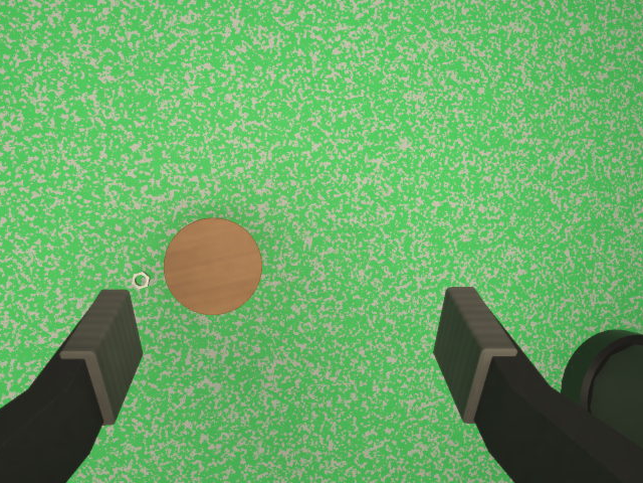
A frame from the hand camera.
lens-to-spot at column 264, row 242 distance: 11.0 inches
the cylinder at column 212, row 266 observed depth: 7.7 inches
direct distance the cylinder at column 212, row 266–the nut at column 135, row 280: 3.5 inches
